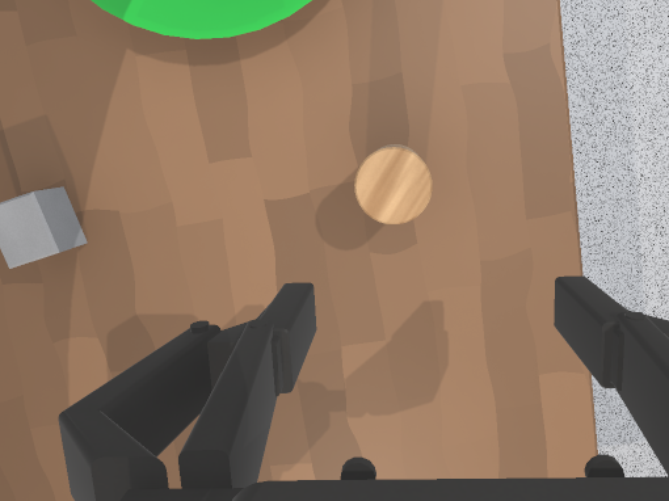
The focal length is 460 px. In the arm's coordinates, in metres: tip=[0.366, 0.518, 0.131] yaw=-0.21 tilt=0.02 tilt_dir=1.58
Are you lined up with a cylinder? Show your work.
Cylinder: at (392, 185)
Going straight down, the gripper lands at: (421, 243)
Gap right in the image ≈ -0.013 m
Gap up in the image ≈ 0.036 m
Image right, in the arm's axes = (cos(yaw), sin(yaw)) = (cos(-0.21), sin(-0.21)) = (0.978, -0.208)
Image up, in the arm's axes = (-sin(yaw), cos(yaw)) = (0.208, 0.978)
Move = gap right × image right + gap up × image up = -0.013 × (0.978, -0.208) + 0.036 × (0.208, 0.978) = (-0.005, 0.038) m
Goal = tip + move = (0.366, 0.518) + (-0.005, 0.038) = (0.361, 0.556) m
Distance to move = √((-0.005)² + 0.038²) = 0.038 m
Lined up (within 0.02 m)? 0.038 ≥ 0.02, so no
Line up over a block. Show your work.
Block: at (34, 226)
Going straight down, the gripper lands at: (421, 243)
Gap right in the image ≈ -0.185 m
Gap up in the image ≈ 0.020 m
Image right, in the arm's axes = (cos(yaw), sin(yaw)) = (cos(-0.21), sin(-0.21)) = (0.978, -0.208)
Image up, in the arm's axes = (-sin(yaw), cos(yaw)) = (0.208, 0.978)
Move = gap right × image right + gap up × image up = -0.185 × (0.978, -0.208) + 0.020 × (0.208, 0.978) = (-0.177, 0.058) m
Goal = tip + move = (0.366, 0.518) + (-0.177, 0.058) = (0.189, 0.576) m
Distance to move = √((-0.177)² + 0.058²) = 0.186 m
Already lined up (within 0.02 m)? 0.186 ≥ 0.02, so no
